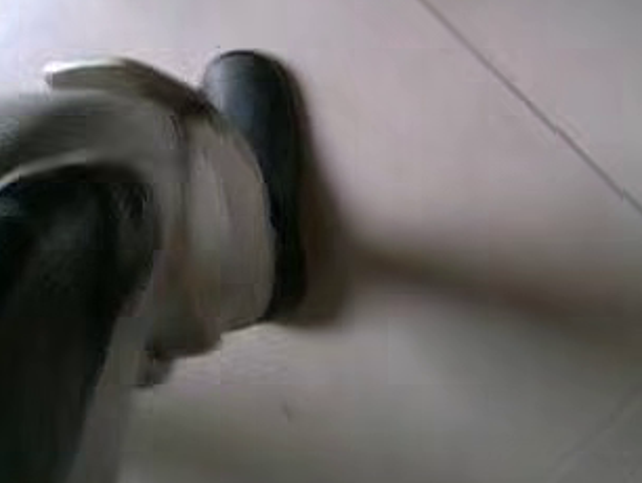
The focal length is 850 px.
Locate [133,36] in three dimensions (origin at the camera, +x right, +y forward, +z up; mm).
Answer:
(-140, 625, 153)

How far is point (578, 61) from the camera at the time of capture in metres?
0.595

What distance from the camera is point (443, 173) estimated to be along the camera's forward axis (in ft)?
2.035

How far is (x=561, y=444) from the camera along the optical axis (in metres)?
0.649

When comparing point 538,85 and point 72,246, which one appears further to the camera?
point 538,85

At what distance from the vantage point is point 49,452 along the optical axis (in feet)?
0.265

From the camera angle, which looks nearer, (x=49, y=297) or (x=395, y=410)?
(x=49, y=297)

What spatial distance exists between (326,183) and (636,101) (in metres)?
0.234

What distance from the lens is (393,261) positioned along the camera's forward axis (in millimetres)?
632

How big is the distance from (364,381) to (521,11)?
29.8 centimetres

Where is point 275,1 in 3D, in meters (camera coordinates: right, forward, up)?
(-0.033, 0.610, 0.177)

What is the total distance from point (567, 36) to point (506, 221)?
141 mm

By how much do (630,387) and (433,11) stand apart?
31.4 centimetres

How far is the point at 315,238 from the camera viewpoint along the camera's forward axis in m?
0.637

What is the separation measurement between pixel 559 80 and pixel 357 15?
15.4cm

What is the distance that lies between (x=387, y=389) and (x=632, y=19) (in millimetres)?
326

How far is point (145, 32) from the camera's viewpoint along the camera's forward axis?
0.623 metres

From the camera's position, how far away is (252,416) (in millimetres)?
666

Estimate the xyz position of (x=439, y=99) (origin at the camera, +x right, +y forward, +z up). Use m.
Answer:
(0.087, 0.610, 0.104)

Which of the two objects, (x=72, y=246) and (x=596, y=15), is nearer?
(x=72, y=246)

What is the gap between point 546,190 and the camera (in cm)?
61.5
